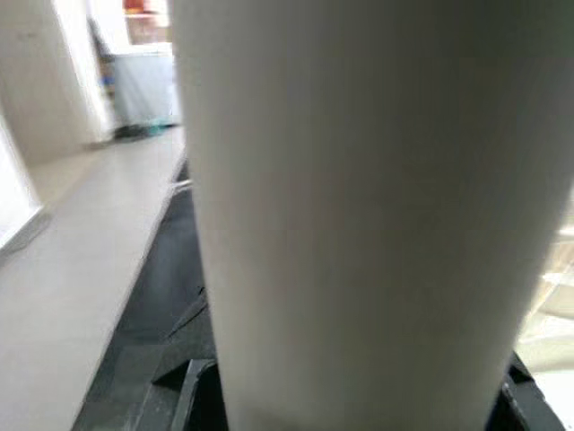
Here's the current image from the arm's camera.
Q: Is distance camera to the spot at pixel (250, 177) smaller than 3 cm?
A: No.
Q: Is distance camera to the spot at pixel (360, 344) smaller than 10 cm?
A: Yes.
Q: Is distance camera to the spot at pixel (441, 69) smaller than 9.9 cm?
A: Yes.
